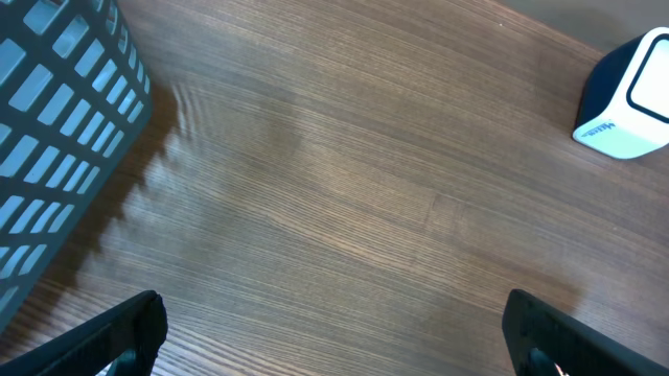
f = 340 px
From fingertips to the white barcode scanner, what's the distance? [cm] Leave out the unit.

43.8

